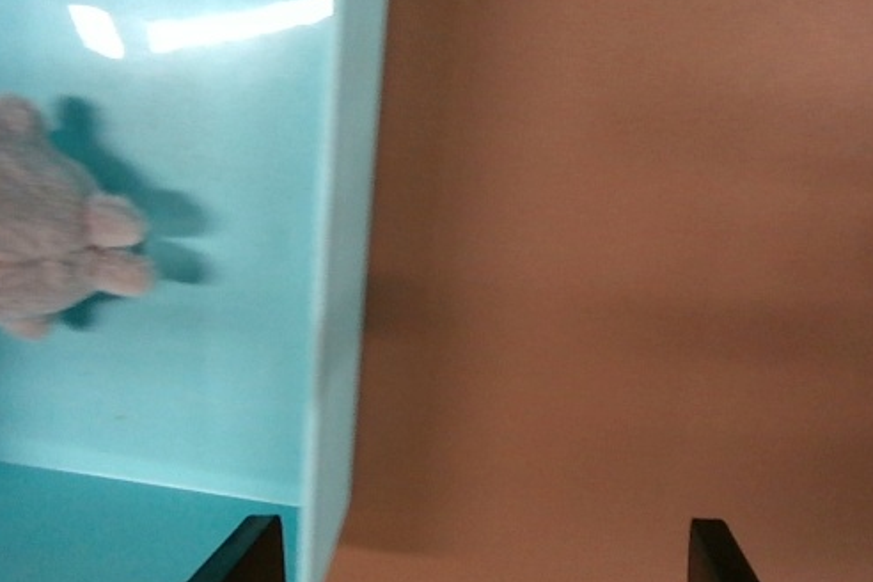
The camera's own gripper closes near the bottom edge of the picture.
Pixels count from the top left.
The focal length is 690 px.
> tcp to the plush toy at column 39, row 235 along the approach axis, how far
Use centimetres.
approx. 13.3 centimetres
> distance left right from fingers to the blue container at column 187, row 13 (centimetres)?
14.7 centimetres to the left
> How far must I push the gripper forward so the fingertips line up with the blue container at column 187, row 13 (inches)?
approx. 6.5 inches
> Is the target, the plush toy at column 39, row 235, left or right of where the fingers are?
left
